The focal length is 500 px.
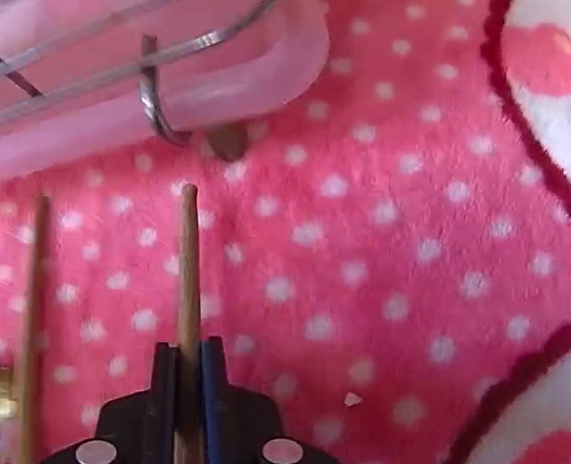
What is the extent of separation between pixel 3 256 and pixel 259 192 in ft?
0.34

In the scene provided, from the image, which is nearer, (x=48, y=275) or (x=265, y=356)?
(x=265, y=356)

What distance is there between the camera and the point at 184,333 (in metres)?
0.12

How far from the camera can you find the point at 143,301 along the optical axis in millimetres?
153

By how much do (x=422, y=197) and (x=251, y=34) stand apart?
0.218ft

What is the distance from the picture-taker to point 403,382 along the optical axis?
0.13 meters

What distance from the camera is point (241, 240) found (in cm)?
15.2

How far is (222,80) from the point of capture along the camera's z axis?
0.13 meters

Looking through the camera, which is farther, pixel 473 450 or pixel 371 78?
pixel 371 78

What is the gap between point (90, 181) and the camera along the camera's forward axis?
6.87 inches

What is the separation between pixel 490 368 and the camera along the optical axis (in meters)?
0.12

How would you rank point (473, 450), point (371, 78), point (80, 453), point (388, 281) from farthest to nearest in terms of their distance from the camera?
point (371, 78), point (388, 281), point (473, 450), point (80, 453)

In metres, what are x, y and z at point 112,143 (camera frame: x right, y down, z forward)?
(-0.052, -0.027, 0.144)

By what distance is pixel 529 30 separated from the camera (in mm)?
150

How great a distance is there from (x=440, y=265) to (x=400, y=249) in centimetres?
1.2

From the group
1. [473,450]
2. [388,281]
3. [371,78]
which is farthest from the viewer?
[371,78]

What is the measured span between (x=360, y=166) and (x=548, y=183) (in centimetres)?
5.9

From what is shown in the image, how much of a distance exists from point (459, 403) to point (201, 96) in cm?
10.7

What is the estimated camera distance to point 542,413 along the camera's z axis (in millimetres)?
114

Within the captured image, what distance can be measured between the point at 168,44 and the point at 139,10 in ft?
0.06

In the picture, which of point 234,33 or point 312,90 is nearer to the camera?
point 234,33

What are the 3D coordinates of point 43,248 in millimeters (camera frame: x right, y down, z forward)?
(-88, 6, 169)

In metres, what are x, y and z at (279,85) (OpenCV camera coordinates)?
(-0.001, -0.040, 0.133)
